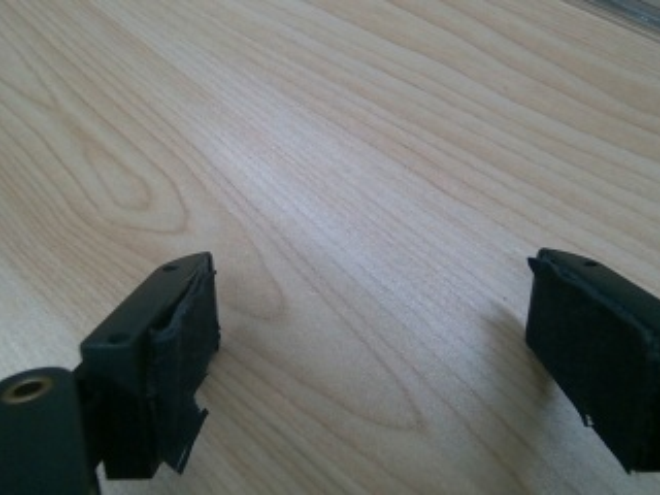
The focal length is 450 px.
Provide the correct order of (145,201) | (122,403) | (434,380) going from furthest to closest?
(145,201) → (434,380) → (122,403)

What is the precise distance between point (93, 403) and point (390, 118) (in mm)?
113

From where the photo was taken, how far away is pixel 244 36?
0.161 metres

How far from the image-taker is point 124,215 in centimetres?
12.3

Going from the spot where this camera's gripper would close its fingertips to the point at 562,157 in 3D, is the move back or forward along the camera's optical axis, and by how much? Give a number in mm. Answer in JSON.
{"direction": "forward", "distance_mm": 19}

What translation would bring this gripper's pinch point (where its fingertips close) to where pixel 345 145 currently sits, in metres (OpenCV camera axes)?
(-0.006, -0.037, 0.023)

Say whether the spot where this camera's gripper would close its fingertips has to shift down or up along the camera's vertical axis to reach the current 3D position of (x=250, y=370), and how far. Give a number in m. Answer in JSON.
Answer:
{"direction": "down", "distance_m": 0.022}

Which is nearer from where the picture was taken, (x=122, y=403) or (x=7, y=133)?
(x=122, y=403)

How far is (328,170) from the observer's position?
0.427 feet

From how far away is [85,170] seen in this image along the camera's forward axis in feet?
0.431

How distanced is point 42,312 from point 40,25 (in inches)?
4.68

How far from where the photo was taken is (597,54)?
15.4 cm

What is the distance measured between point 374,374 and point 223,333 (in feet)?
0.121

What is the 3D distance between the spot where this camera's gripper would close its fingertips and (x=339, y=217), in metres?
0.019

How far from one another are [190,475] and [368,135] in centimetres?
10.1

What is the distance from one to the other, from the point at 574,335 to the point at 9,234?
0.451 feet

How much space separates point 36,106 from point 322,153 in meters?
0.095

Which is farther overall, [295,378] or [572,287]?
[295,378]

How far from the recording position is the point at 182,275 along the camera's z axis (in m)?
0.080

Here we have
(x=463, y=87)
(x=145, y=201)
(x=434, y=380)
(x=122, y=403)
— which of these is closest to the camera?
(x=122, y=403)

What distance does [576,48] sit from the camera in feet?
0.510

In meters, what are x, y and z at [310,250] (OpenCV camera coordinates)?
(-0.005, 0.001, 0.118)

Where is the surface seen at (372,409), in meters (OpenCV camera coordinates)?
(0.009, 0.035, 0.098)

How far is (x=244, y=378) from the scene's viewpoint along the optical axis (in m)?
0.102

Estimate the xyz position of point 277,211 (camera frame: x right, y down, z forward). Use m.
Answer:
(-0.014, -0.010, 0.124)

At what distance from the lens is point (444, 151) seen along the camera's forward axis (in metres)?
0.133

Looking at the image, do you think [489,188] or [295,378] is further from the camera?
[489,188]
